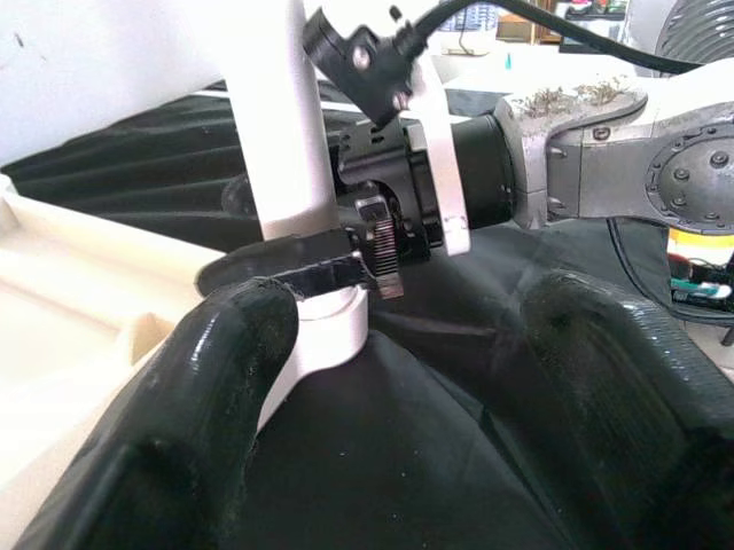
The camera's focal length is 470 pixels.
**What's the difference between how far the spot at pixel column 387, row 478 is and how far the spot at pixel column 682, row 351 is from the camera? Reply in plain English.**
Approximately 6.1 inches.

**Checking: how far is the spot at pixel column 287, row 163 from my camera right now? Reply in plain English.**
Close to 7.8 inches.

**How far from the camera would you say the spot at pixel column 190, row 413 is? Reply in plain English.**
Its depth is about 2.4 inches.

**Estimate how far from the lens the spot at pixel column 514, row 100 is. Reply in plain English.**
7.3 inches, roughly.

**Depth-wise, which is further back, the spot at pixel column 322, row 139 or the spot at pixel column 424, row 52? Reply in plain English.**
I think the spot at pixel column 322, row 139.

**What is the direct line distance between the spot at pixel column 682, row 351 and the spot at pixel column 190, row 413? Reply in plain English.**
Best guess: 2.7 inches.

